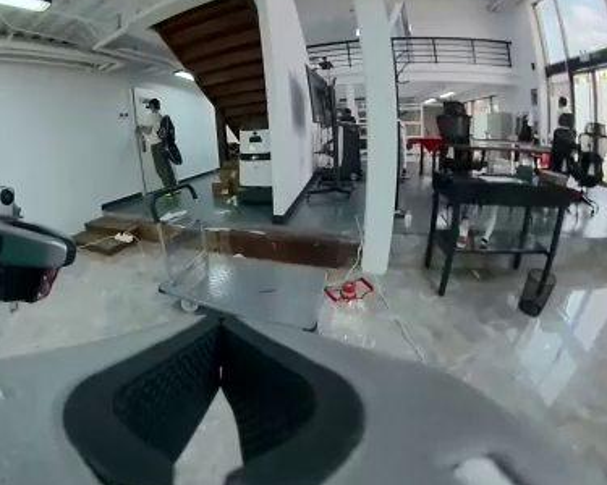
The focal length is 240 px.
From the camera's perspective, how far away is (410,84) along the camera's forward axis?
634.5 centimetres

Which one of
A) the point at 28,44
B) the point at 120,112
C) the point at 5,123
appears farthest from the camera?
the point at 120,112

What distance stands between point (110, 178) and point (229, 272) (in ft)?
9.201

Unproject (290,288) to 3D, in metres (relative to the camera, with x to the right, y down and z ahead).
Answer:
(-0.079, 0.305, 1.664)

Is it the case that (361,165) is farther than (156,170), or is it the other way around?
(361,165)

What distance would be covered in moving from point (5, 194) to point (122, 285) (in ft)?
6.789

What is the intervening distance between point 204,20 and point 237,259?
8.865 ft

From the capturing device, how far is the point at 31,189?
5.439ft

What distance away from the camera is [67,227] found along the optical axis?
7.391 feet

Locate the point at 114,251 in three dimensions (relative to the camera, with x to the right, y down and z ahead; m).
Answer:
(-2.076, 0.180, 2.222)

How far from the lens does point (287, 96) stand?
2.353m

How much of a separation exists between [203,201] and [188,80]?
3.288 meters

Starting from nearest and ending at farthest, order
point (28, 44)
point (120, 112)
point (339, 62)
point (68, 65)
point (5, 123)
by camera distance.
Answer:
point (28, 44) → point (5, 123) → point (68, 65) → point (120, 112) → point (339, 62)

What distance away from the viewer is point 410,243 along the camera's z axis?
2269 mm

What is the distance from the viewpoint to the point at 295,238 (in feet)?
7.316

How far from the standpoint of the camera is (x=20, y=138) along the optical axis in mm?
1364

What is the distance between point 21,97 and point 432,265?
475.5 cm

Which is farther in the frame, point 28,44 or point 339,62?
point 339,62

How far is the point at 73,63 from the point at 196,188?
2822 mm

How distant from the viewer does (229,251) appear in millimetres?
2422

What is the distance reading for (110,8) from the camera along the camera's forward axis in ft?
4.333

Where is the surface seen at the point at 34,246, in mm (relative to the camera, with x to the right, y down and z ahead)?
(-222, 15, 129)

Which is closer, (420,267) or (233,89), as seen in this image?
(420,267)
